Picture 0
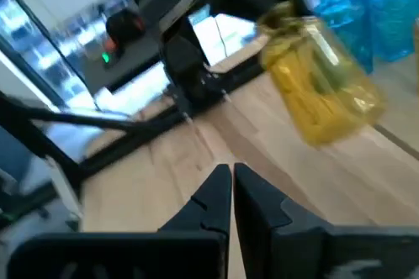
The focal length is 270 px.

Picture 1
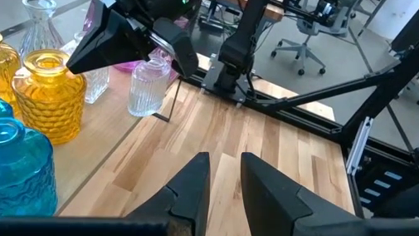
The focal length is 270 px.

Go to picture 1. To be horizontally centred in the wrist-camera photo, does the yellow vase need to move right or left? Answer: Right
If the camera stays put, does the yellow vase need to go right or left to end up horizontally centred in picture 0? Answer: Left
